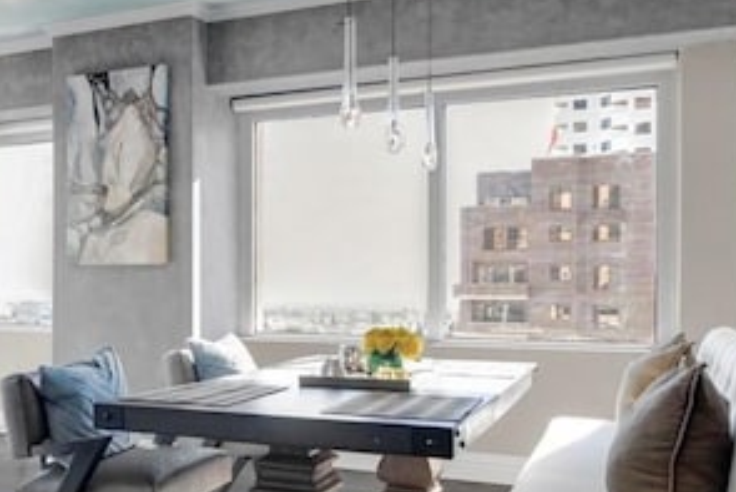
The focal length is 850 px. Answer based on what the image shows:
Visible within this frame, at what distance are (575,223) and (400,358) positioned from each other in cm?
198

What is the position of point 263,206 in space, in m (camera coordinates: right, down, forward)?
(-0.67, -0.25, 5.36)

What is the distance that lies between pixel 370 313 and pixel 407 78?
1347 millimetres

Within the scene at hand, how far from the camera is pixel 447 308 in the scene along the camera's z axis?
4.92m

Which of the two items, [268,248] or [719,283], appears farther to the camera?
[268,248]

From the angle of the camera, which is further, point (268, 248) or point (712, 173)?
point (268, 248)

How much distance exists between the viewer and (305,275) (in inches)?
205

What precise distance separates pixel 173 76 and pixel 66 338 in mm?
1770

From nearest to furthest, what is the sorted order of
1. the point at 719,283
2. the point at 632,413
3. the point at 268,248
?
the point at 632,413 → the point at 719,283 → the point at 268,248

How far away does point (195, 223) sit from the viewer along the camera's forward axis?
491 centimetres

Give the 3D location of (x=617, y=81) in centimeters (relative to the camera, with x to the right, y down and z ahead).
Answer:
(126, -84, 469)

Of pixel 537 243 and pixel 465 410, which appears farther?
pixel 537 243

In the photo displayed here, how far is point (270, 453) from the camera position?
2510mm

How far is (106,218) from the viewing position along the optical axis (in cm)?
503

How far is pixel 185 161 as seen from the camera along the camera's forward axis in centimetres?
491

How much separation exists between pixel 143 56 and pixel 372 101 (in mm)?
1394

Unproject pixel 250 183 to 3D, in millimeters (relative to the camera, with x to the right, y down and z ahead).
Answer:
(-746, -390, 5336)

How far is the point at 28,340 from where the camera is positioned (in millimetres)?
5891

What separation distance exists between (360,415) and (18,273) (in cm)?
459

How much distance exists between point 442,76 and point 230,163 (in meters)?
1.39

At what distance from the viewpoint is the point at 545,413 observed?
4594 mm

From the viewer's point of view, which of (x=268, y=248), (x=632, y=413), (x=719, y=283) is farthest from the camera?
(x=268, y=248)

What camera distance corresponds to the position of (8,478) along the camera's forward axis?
14.5ft
